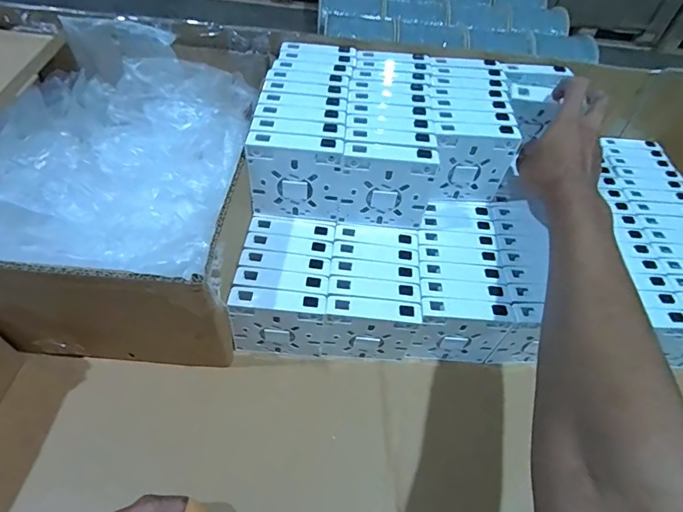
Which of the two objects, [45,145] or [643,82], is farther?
[643,82]

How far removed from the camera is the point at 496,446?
377 mm

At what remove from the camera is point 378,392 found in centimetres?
40.4

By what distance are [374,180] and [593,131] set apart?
22.8 centimetres

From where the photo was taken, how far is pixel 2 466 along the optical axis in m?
0.337

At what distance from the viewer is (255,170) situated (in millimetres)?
379

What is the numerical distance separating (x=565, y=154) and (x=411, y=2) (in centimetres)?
233.7

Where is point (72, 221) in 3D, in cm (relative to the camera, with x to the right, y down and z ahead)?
(-21.9, -2.8, 33.2)

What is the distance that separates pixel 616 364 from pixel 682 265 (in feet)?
0.950

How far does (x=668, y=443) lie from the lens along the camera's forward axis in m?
0.198

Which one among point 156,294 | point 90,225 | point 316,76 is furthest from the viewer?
point 316,76

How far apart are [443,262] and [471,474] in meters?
0.195

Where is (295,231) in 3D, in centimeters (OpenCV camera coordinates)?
(-4.7, -2.5, 41.2)

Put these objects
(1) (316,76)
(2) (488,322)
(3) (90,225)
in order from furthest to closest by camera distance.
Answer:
(1) (316,76) → (2) (488,322) → (3) (90,225)

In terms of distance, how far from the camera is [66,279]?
0.936 ft

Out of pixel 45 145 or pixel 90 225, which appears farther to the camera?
pixel 45 145

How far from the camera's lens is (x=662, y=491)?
7.37 inches

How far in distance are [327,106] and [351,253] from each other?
5.66 inches

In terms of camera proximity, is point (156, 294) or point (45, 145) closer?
point (156, 294)

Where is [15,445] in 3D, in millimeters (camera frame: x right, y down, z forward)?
(-278, 162, 348)

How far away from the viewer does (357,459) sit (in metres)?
0.367

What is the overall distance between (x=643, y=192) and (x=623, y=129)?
0.116m

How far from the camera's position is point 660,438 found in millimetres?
199
